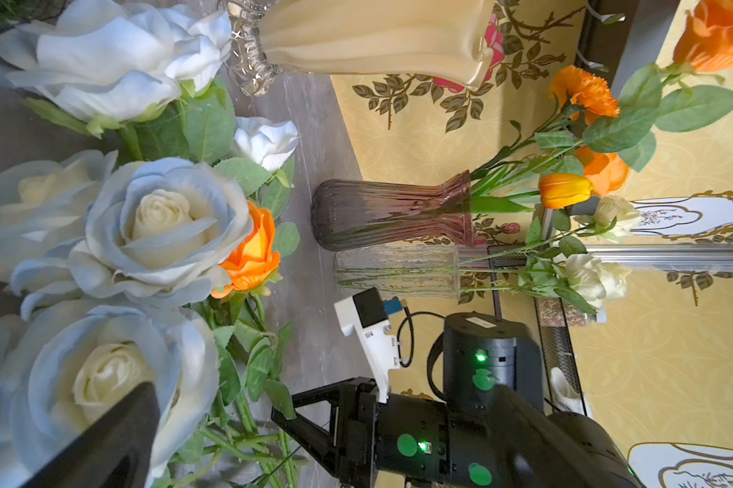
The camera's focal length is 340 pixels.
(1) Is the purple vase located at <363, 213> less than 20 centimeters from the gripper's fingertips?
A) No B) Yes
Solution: A
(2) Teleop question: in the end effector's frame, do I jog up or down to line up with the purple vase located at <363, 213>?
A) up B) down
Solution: B
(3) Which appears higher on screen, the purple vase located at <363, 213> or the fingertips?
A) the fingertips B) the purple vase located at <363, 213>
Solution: B
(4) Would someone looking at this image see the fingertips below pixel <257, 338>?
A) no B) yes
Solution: B
